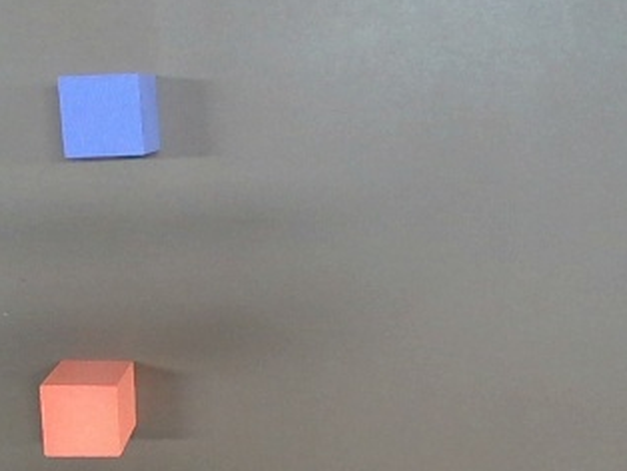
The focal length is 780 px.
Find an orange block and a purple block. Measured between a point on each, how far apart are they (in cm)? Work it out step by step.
Orange block: at (86, 410), depth ≈ 61.2 cm
Purple block: at (108, 116), depth ≈ 56.9 cm
Difference across the image ≈ 22.8 cm
Depth difference = 61.2 − 56.9 = 4.3 cm
Total distance = √(difference across the image² + depth difference²) = √(22.8² + 4.3²) = 23.2 cm
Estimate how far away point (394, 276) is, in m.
0.65
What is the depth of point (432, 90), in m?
0.62
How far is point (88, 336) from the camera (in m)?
0.66
